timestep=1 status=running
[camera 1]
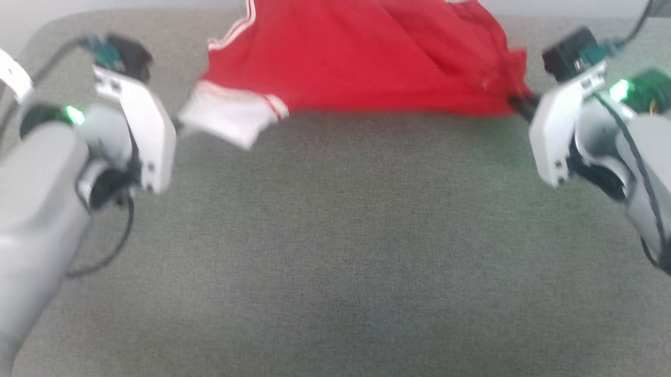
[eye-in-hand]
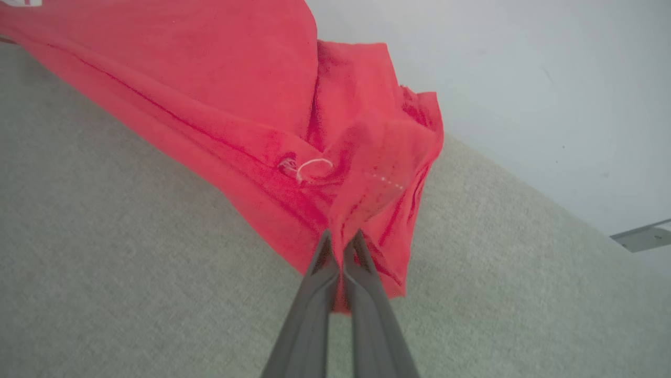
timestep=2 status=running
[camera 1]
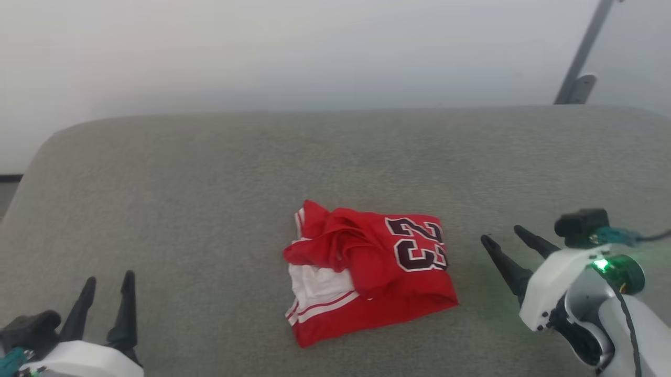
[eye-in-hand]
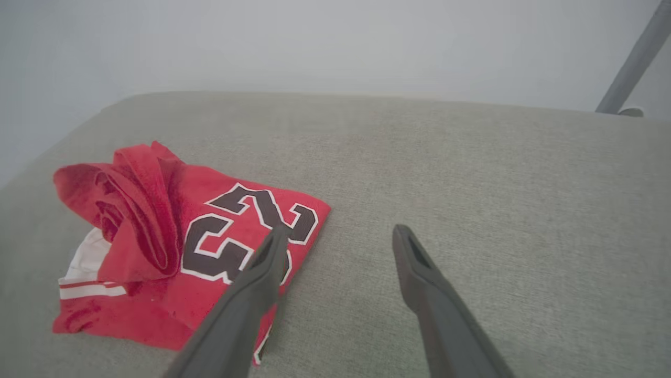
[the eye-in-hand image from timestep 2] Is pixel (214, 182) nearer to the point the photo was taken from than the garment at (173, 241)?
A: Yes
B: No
B
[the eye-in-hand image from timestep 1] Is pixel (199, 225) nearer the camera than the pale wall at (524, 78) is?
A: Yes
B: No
A
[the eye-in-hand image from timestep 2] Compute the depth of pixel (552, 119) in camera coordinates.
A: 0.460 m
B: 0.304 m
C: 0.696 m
B
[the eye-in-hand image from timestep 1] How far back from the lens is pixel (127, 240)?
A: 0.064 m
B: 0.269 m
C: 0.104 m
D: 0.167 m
D
